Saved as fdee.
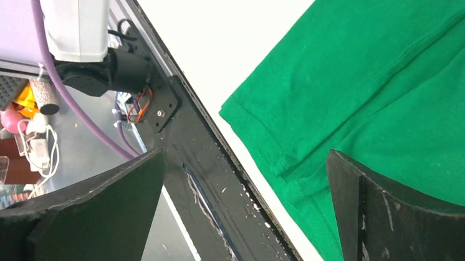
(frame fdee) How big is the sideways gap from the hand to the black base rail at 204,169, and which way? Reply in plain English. Seen from the wrist camera, the black base rail at 204,169 is offset from the fingertips by 6.0 centimeters left.
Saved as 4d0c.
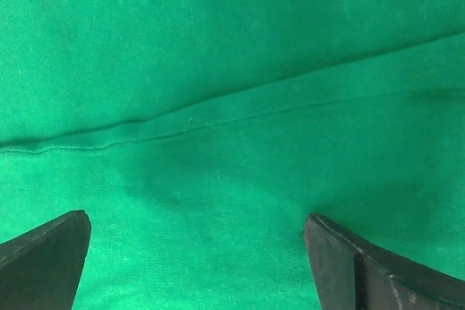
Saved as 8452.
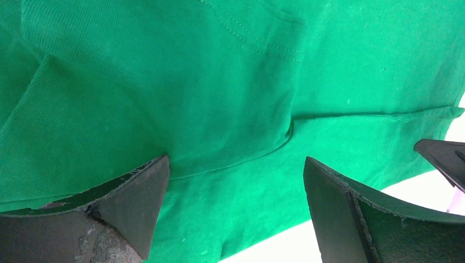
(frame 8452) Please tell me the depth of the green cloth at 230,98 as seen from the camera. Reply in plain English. The z-distance from the camera to the green cloth at 230,98 is 16.0 centimeters.
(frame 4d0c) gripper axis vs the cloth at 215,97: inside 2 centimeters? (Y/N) N.
